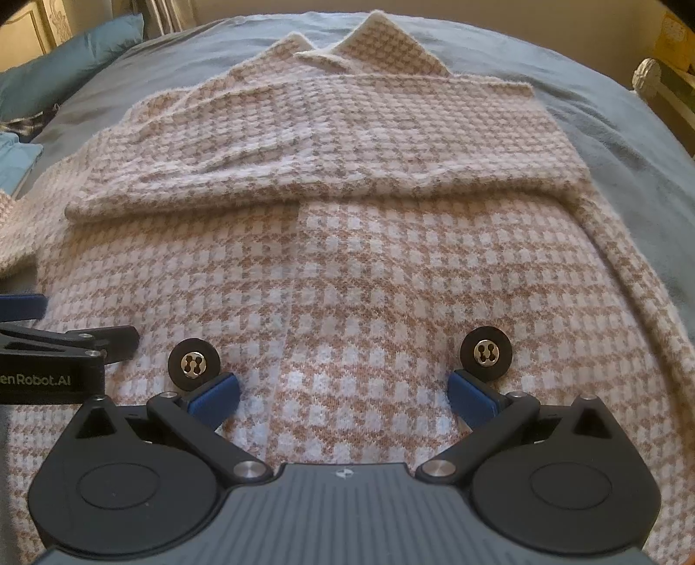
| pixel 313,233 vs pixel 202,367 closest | Pixel 202,367. |
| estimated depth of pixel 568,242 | 16.8 centimeters. |
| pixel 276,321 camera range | 15.3 centimeters. |
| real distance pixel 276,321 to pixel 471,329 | 9.5 centimeters. |
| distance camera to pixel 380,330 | 14.6 centimeters. |
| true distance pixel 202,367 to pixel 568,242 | 22.1 centimeters. |
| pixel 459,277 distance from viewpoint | 16.0 centimeters. |
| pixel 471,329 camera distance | 14.9 centimeters. |
